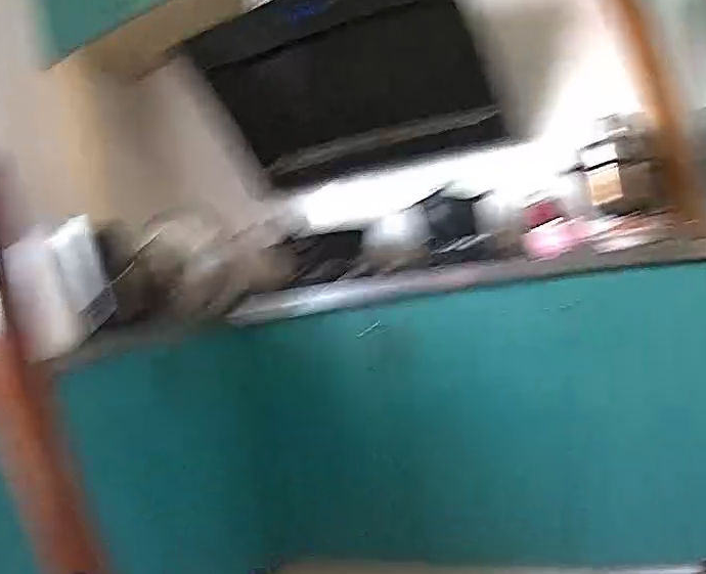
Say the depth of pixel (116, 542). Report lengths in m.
~1.130 m

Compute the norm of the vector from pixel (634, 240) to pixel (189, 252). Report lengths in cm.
~119.1 cm

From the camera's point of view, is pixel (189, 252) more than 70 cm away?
yes

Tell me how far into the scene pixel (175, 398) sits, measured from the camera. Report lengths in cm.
~140.5 cm

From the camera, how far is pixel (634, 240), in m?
~1.390 m

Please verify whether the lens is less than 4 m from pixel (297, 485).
yes

